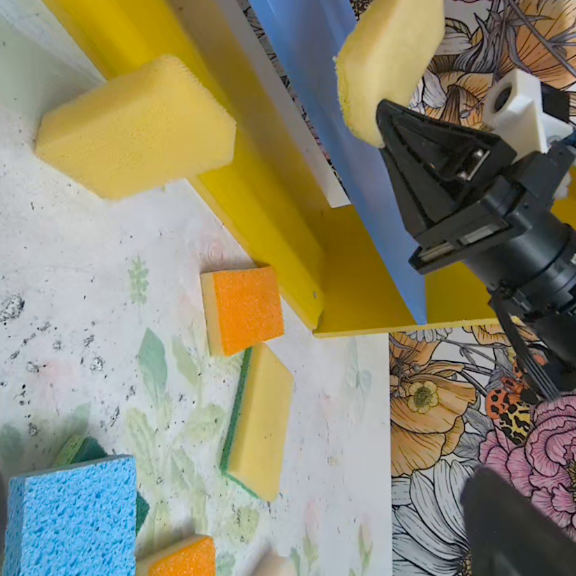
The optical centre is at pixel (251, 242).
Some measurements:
Operator: Taking the camera as the origin, where is the small yellow sponge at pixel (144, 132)? Express it as x, y, z in cm along x right, y down, z forward.
Robot: [-5.3, -5.3, 26.9]
